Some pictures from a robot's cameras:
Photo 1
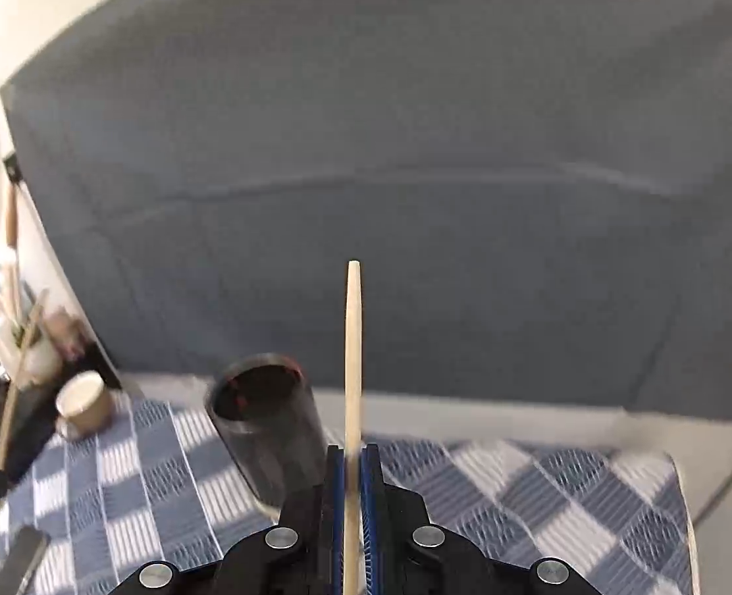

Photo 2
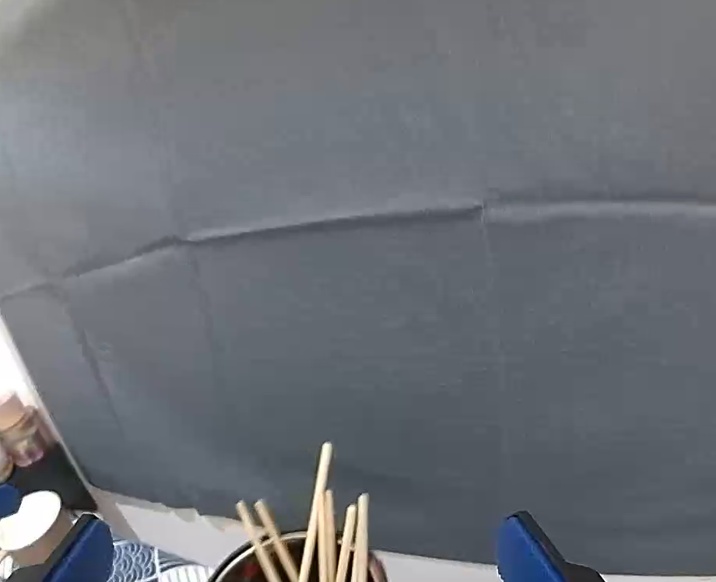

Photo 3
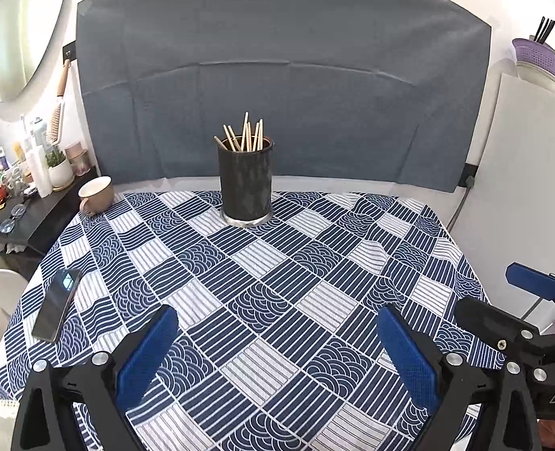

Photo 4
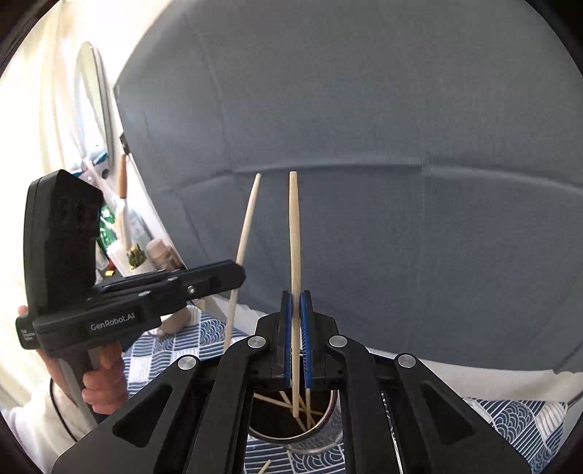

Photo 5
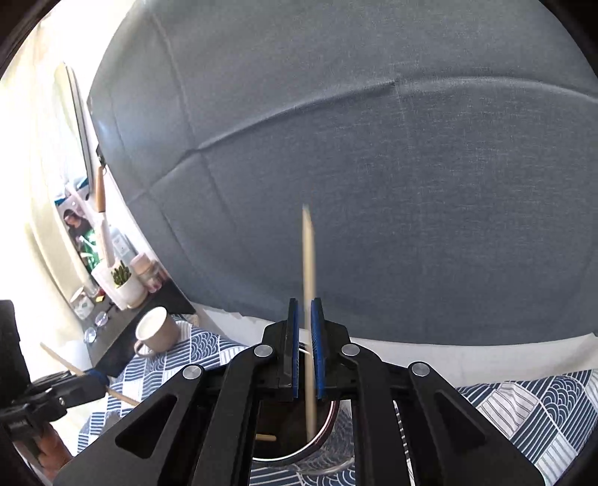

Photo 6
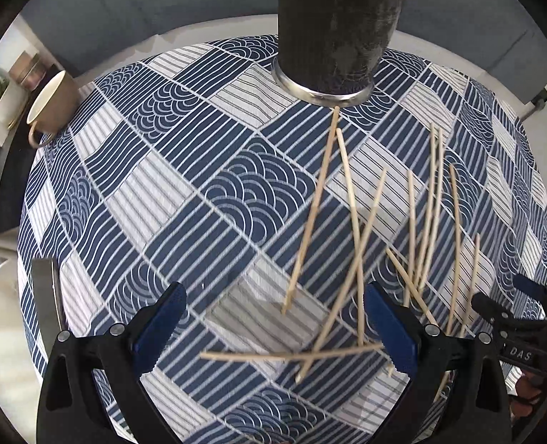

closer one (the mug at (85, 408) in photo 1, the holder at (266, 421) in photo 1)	the holder
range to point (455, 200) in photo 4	0.143 metres
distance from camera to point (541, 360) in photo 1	0.460 metres
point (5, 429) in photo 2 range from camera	0.510 metres
